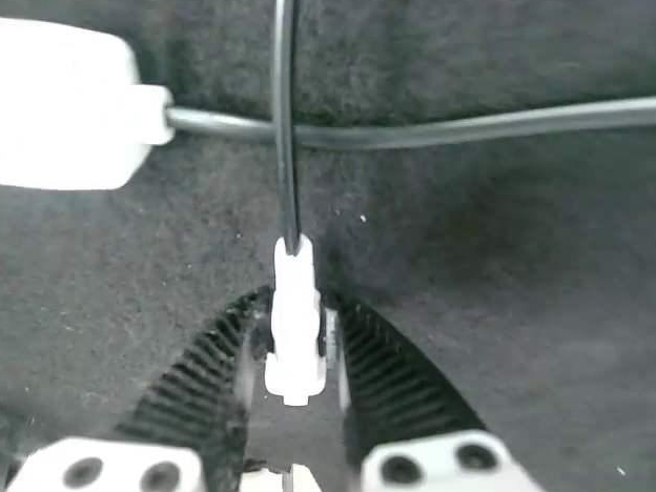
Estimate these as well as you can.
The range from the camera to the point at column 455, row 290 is thirteen centimetres.
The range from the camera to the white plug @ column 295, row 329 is twelve centimetres.
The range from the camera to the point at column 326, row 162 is eleven centimetres.
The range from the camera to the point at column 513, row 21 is nine centimetres.
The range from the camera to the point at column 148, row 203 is thirteen centimetres.
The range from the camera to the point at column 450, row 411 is nine centimetres.
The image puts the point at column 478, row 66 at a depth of nine centimetres.
